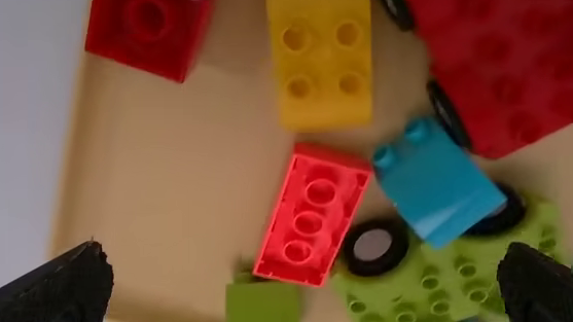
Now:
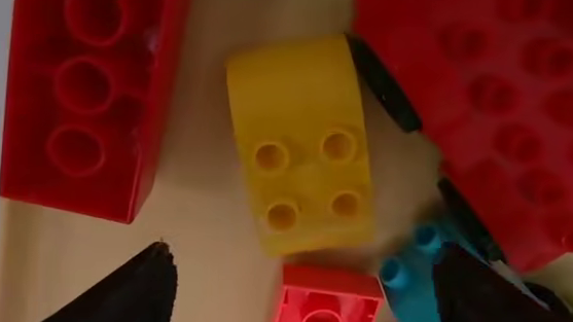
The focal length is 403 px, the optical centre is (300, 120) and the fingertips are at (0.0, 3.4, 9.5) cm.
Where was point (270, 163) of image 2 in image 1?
[293, 43]
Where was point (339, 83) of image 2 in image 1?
out of view
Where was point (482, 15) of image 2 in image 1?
out of view
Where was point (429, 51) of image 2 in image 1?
out of view
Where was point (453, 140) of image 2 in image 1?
[440, 40]
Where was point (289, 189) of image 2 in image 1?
[307, 66]
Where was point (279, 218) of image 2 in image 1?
[296, 90]
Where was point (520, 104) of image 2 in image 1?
[496, 12]
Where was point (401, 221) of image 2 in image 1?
[393, 116]
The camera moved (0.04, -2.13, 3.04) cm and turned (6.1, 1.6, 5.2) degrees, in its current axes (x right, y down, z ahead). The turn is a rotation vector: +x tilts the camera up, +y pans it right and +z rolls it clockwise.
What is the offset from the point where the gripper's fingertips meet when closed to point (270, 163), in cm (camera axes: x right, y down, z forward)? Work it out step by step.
Same point in image 1: (293, 43)
Lens distortion: small
With the camera's turn undone = (293, 43) rotated by (-6.1, -1.6, -5.2) degrees = (277, 88)
Parallax in y = 88 - 163 = -75 px
Pixels from centre = 88 - 120 = -32 px
Depth = (focal length * move down - pixels from centre * move ahead) / parallax = (403 * (-2.13) - (-32) * 3.04) / (-75) = (-858.39 - (-97.28)) / (-75) = -761.11 / (-75) = 10.1 cm
Right of the camera = (x - centre x) * depth / focal length = (270 - 300) * 10.1 / 403 = -0.8 cm
Down from the camera = (y - centre y) * depth / focal length = (163 - 120) * 10.1 / 403 = 1.1 cm
Offset = (right, down, depth) - fingertips = (-0.8, 1.1, 10.1) - (0.0, 3.4, 9.5) = (-0.8, -2.3, 0.6) cm
Between the fingers? no
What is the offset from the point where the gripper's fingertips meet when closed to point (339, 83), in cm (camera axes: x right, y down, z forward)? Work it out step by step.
Same point in image 1: out of view, so can't triangulate
Depth by eye ≈ 10.1 cm
Right of the camera = (x - centre x) * depth / focal length = (339 - 300) * 10.1 / 403 = 1.0 cm
Down from the camera = (y - centre y) * depth / focal length = (83 - 120) * 10.1 / 403 = -0.9 cm
Offset = (right, down, depth) - fingertips = (1.0, -0.9, 10.1) - (0.0, 3.4, 9.5) = (1.0, -4.3, 0.6) cm
Between the fingers? no
